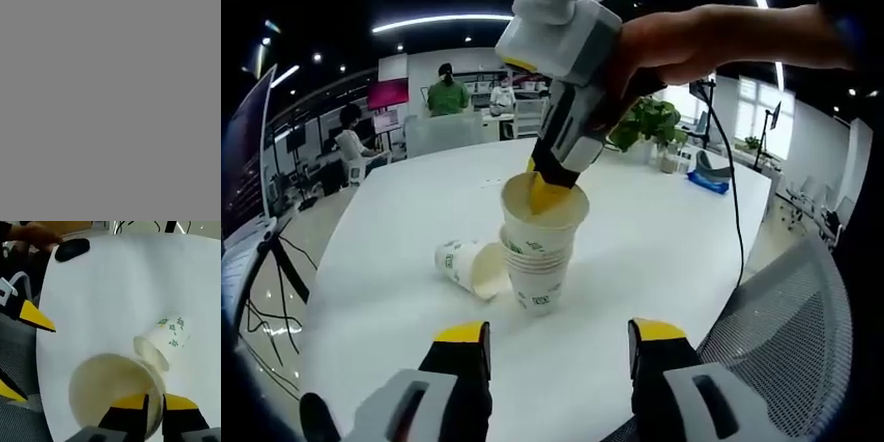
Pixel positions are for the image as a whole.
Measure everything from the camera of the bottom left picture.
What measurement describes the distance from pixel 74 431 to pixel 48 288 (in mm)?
309

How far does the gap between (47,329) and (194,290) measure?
30.3cm

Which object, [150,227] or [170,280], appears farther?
[150,227]

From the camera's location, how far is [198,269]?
29.4 centimetres

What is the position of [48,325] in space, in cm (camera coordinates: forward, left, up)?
(15.5, 7.2, 0.6)

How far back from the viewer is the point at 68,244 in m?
0.328

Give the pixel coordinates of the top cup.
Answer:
(113, 390)

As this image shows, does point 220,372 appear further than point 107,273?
No

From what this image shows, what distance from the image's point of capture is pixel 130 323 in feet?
0.876

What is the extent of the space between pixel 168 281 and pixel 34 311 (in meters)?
0.275

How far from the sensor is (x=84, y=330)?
273 millimetres

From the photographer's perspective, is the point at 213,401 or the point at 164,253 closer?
the point at 213,401

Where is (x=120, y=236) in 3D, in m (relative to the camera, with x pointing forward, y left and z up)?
(0.355, -0.010, 0.273)

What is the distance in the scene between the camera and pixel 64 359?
10.26 inches

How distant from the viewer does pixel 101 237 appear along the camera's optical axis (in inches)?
14.24

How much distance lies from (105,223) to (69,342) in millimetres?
1694

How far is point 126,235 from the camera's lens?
0.357 meters

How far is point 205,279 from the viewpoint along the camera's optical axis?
28.3 cm
